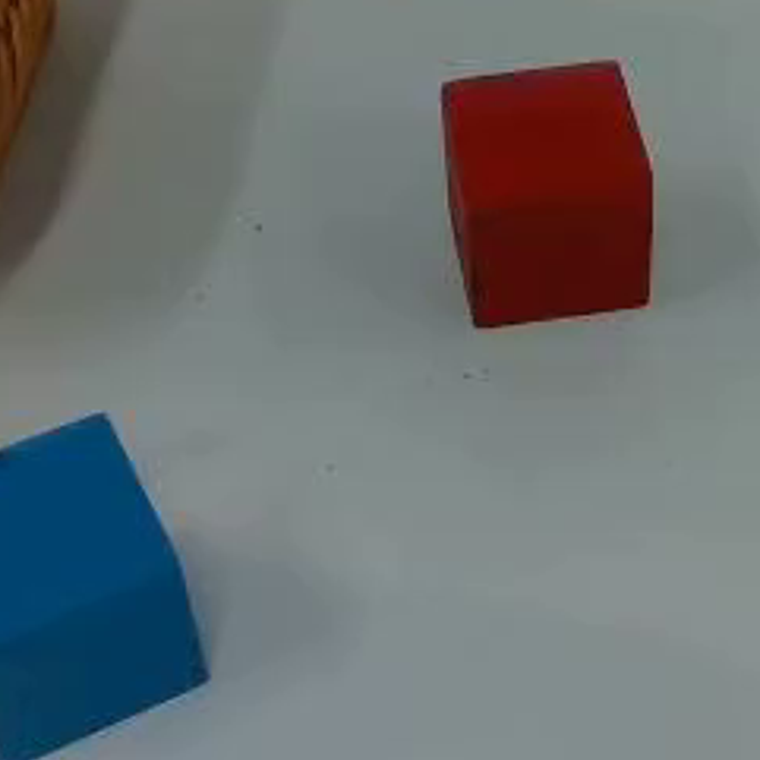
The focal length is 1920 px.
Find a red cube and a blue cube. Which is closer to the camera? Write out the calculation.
Red cube: at (547, 162), depth ~ 49.3 cm
Blue cube: at (36, 540), depth ~ 41.5 cm
Depths: 41.5 < 49.3
Closer: blue cube
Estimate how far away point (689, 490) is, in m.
0.488
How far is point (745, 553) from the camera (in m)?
0.475
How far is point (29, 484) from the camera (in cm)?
42.5
